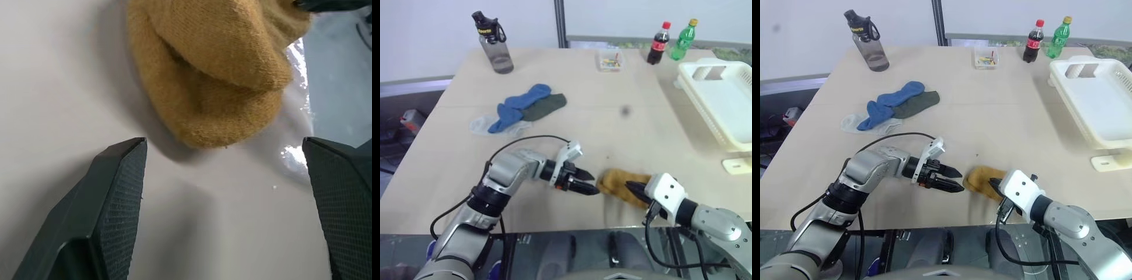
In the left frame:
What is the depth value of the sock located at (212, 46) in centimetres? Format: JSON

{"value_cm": 10}

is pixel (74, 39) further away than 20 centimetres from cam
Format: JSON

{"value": false}

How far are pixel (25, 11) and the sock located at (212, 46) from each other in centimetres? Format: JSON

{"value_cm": 6}

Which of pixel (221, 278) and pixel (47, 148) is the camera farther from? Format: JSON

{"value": "pixel (221, 278)"}

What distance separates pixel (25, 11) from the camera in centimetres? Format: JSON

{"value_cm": 10}

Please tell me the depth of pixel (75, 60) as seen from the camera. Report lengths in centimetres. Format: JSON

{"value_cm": 10}

